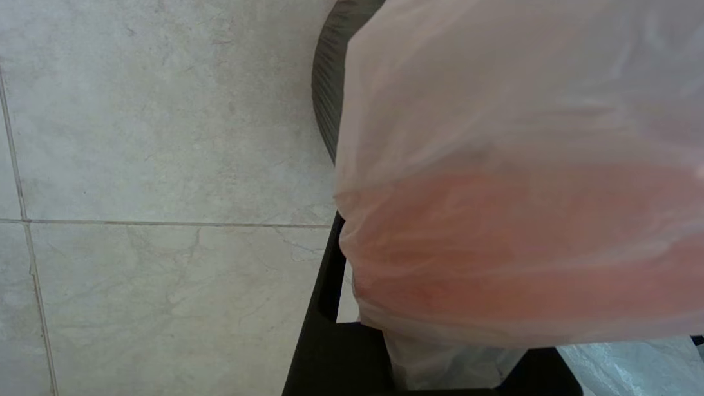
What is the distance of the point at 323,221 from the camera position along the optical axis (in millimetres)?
368

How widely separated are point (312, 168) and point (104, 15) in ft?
0.557

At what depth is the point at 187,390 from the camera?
403 millimetres

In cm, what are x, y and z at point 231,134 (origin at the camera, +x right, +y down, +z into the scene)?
(-8.9, -4.7, 31.3)

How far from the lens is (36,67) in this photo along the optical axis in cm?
26.4

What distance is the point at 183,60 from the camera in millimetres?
285

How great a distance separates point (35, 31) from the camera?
10.09 inches

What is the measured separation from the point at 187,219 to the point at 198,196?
0.022 m

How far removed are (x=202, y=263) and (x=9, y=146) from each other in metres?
0.152

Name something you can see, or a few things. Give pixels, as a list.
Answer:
- bag [529,169]

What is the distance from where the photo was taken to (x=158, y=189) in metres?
0.315

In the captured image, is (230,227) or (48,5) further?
(230,227)

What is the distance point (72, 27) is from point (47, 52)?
0.073 ft

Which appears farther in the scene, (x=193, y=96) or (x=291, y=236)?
(x=291, y=236)

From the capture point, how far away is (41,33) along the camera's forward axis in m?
0.257

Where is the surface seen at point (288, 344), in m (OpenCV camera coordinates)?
(-0.064, 0.148, 0.417)

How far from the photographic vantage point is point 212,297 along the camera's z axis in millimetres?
367

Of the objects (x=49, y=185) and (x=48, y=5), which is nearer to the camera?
(x=48, y=5)
